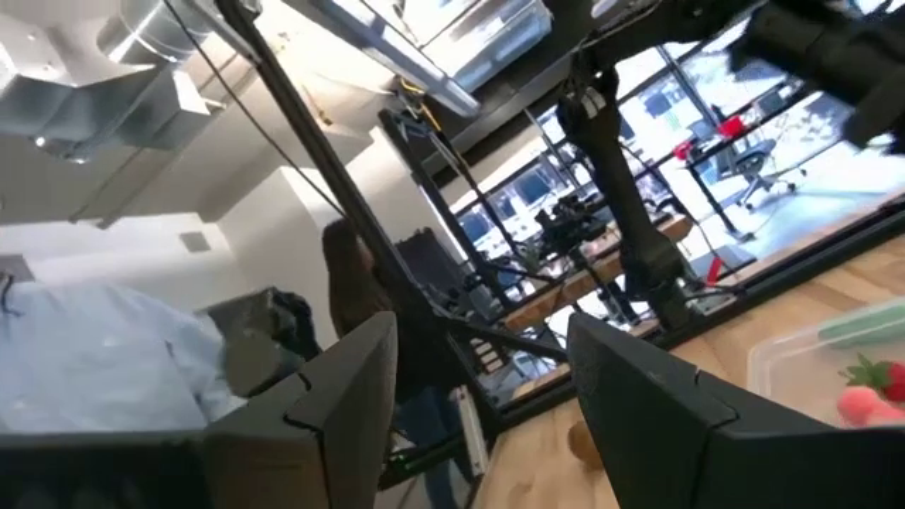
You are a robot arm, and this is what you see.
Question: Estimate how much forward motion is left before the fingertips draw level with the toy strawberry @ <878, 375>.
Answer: About 223 mm

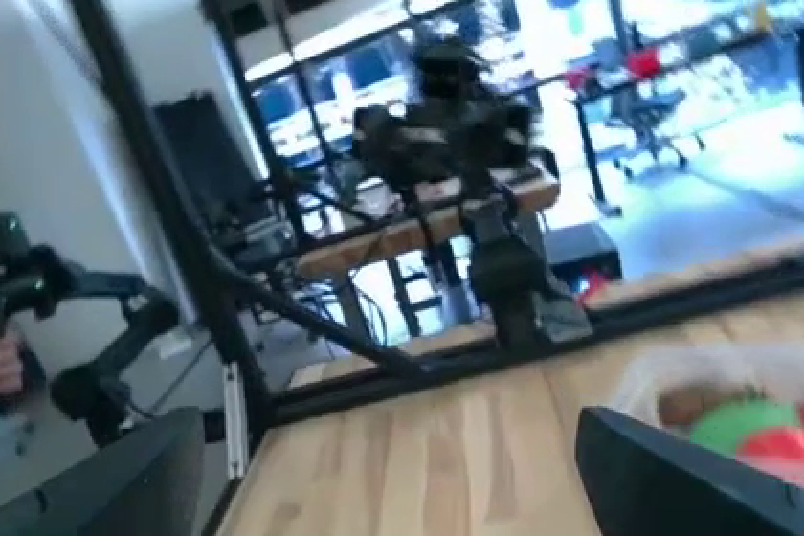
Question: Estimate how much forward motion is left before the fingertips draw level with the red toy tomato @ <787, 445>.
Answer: About 261 mm

